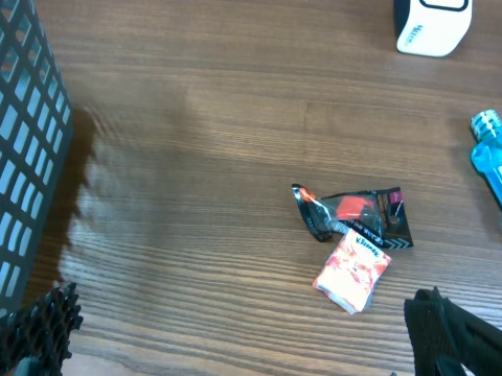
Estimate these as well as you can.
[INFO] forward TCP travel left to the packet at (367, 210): 264 mm
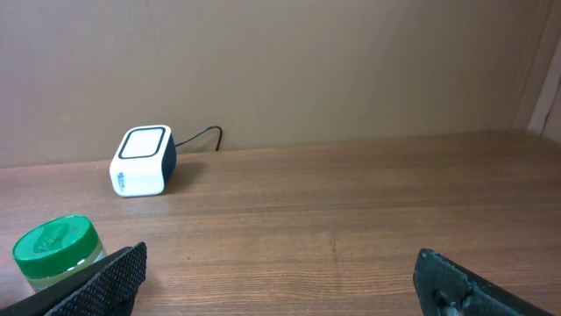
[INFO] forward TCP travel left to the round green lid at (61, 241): 136 mm
